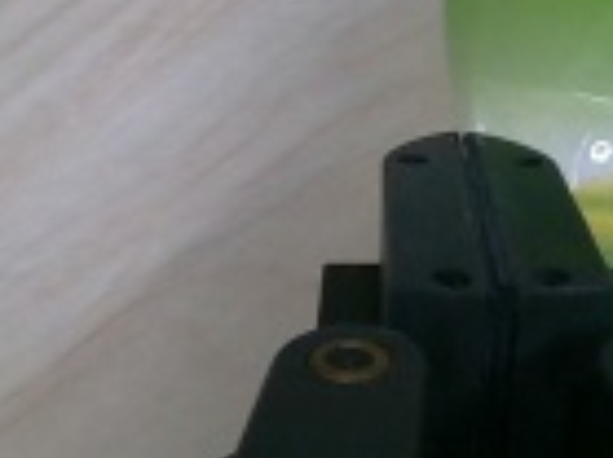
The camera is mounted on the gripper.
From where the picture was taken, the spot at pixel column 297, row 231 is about 13.6cm away.
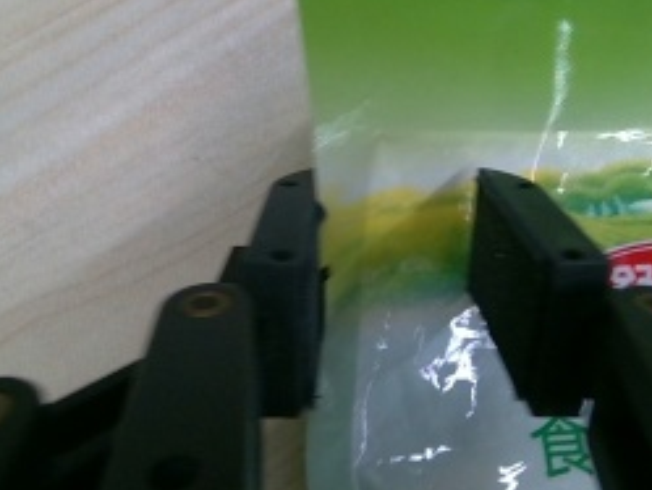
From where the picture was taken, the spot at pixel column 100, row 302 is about 11.8cm away.
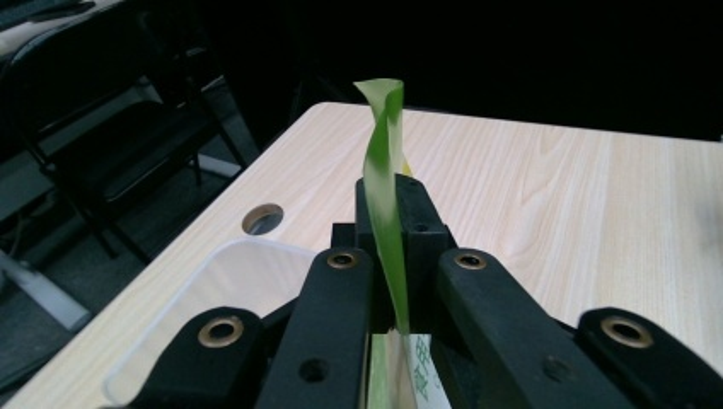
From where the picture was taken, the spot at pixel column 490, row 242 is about 34.0cm away.
